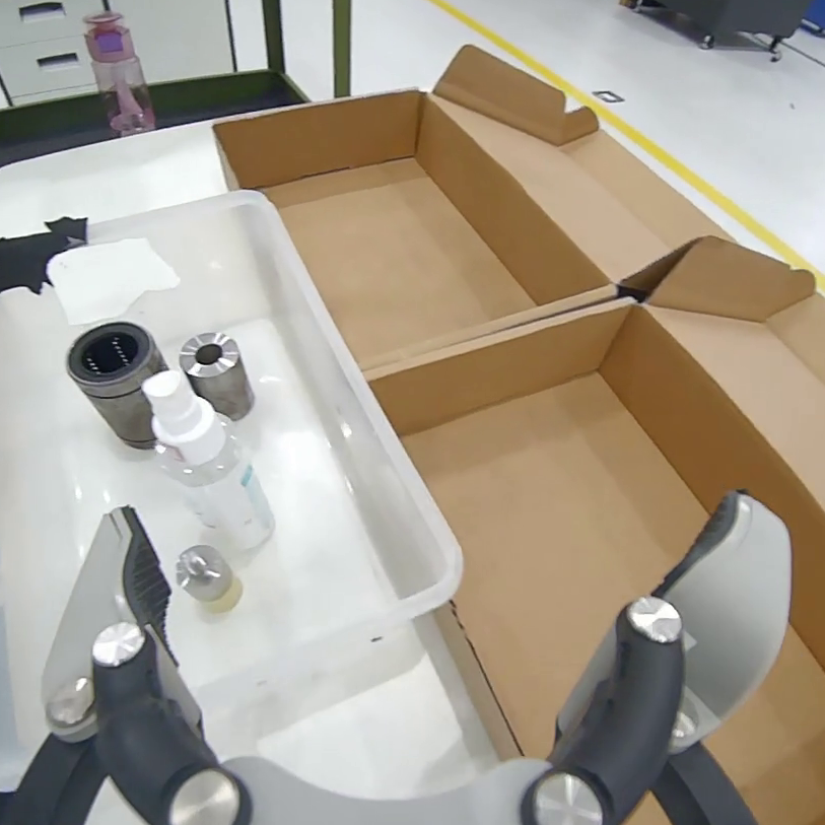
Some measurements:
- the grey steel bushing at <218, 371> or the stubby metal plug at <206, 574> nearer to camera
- the stubby metal plug
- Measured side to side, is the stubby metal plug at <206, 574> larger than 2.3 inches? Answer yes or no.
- no
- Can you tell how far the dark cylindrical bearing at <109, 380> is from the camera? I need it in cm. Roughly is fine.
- roughly 28 centimeters
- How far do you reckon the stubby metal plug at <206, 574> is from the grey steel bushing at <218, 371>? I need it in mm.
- roughly 132 millimeters
